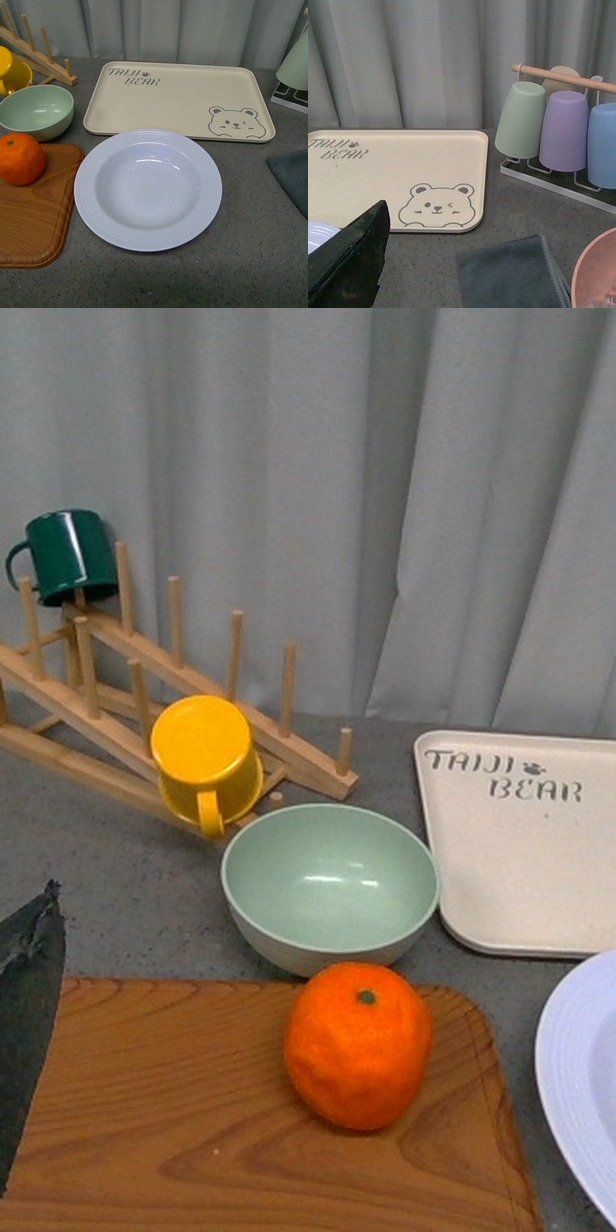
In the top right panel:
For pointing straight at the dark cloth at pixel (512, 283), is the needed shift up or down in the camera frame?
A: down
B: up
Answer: A
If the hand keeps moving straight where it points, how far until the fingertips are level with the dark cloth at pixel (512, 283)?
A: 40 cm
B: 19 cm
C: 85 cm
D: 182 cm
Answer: B
